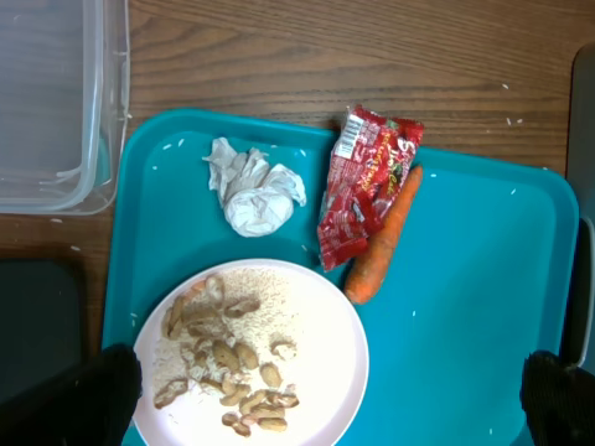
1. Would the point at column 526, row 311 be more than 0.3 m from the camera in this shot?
Yep.
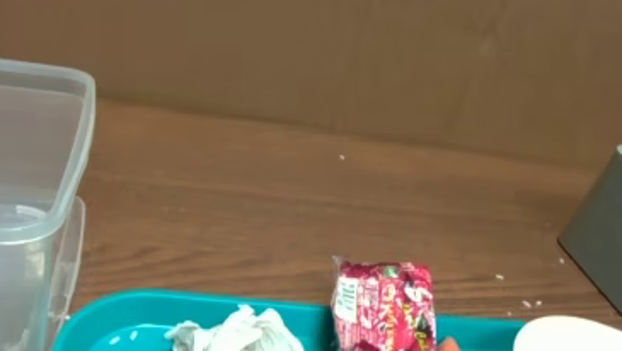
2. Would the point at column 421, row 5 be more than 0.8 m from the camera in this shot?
Nope.
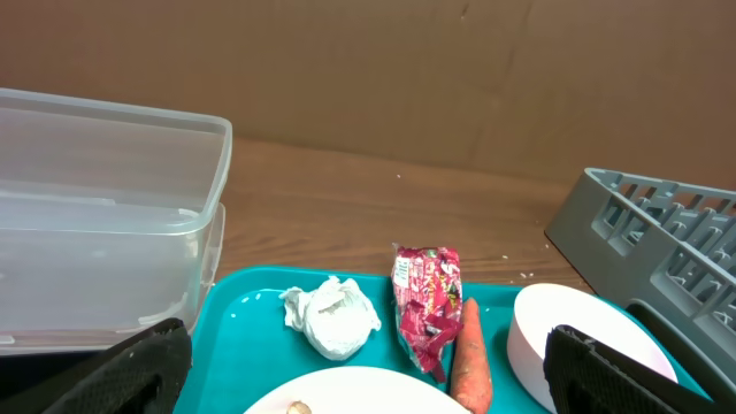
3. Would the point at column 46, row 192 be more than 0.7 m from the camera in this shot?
Nope.
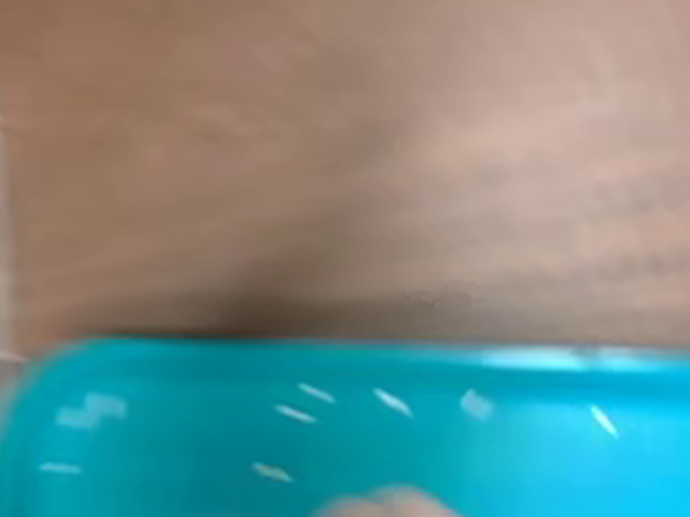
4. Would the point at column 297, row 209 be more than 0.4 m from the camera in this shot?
Nope.
